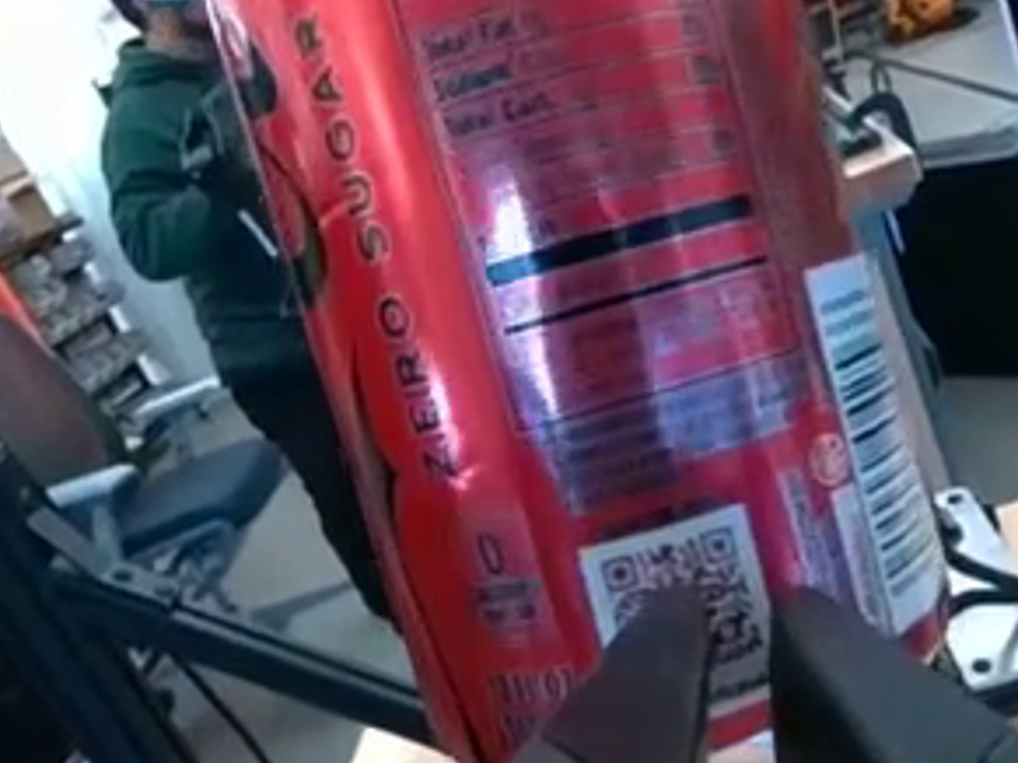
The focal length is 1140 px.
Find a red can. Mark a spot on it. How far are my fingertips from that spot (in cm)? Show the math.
Where the fingertips would meet: at (735, 655), depth: about 10.9 cm
Red can: at (592, 285), depth: about 11.7 cm
Forward = object depth - fingertip depth = 11.7 - 10.9 = 0.8 cm
Right of the fingertips: about -1.4 cm
Down from the fingertips: about -3.6 cm
Distance = sqrt(forward^2 + right^2 + down^2) = sqrt(0.8^2 + (-1.4)^2 + (-3.6)^2) = 3.9 cm
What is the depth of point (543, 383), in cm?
11.9
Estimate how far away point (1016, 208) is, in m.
2.613
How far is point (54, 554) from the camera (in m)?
0.521
